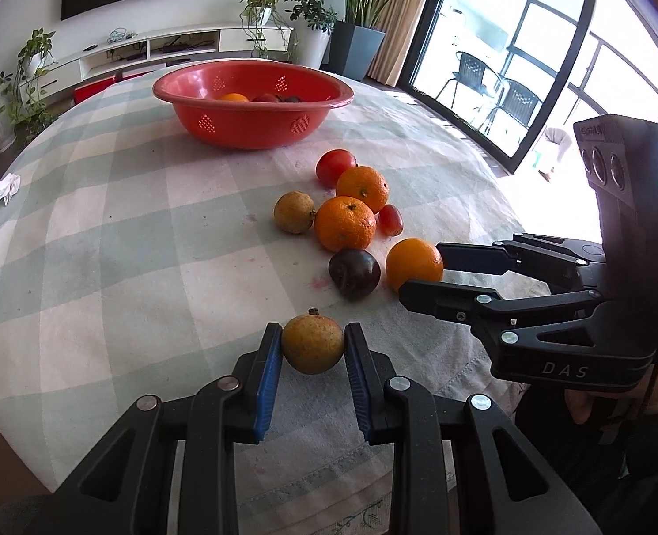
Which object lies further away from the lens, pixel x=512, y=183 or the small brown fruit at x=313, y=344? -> I'd go with pixel x=512, y=183.
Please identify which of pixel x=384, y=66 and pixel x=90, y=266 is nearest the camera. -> That would be pixel x=90, y=266.
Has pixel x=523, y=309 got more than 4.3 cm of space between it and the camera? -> Yes
